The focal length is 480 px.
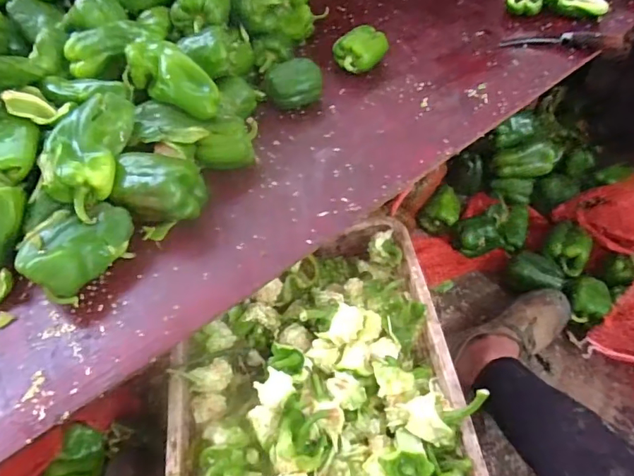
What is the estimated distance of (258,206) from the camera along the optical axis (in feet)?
2.274

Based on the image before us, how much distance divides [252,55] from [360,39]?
19.0 cm

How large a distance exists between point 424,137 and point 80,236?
51.7 cm

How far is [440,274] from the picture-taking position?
988mm

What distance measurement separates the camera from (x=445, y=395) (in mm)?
600

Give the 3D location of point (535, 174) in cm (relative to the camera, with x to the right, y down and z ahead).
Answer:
(47.9, -13.8, 105.9)

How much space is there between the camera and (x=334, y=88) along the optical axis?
0.842m

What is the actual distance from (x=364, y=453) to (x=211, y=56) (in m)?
0.578

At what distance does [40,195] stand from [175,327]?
250mm

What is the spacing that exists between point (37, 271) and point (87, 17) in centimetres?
43.1

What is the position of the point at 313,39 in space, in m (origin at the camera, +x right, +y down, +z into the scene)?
(-0.006, -0.391, 0.953)

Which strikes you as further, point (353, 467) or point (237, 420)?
point (237, 420)

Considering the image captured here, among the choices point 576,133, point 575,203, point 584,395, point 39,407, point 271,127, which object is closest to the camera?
point 39,407

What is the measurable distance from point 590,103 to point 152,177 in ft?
3.609

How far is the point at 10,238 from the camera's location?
602mm

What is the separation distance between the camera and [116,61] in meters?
0.727

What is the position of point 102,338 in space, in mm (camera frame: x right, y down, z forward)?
(-257, 120, 577)

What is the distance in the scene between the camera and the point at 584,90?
1.218 meters

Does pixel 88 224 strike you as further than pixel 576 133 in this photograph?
No

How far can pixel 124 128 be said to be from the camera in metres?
0.664

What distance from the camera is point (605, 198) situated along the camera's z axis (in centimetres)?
98.1

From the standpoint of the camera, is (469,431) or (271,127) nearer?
(469,431)

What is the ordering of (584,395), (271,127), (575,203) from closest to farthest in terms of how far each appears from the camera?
(271,127) → (584,395) → (575,203)
